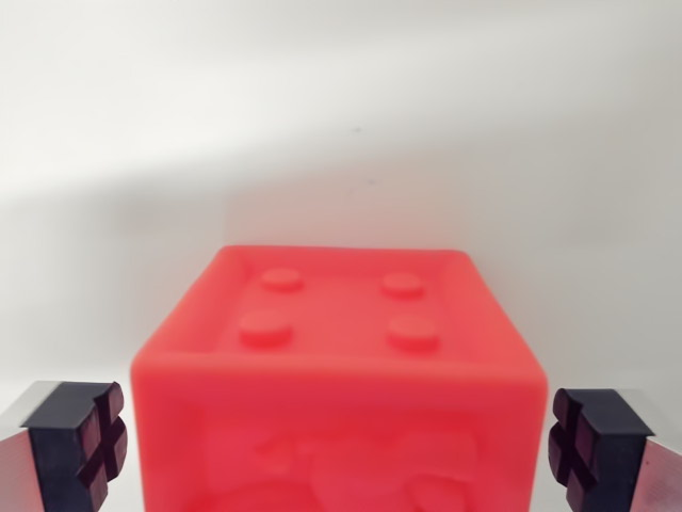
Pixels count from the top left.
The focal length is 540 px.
Q1. Estimate how far from the lens the pale bench at 341,129 is. Measure in m. Format: JSON
A1. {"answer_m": 0.112}

Q2. is the red cube at 339,384 closer than 0.11 m to the camera
Format: JSON
A2. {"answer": true}

Q3. From the red cube at 339,384, how far is the pale bench at 341,129, in m? Format: JSON
A3. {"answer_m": 0.058}

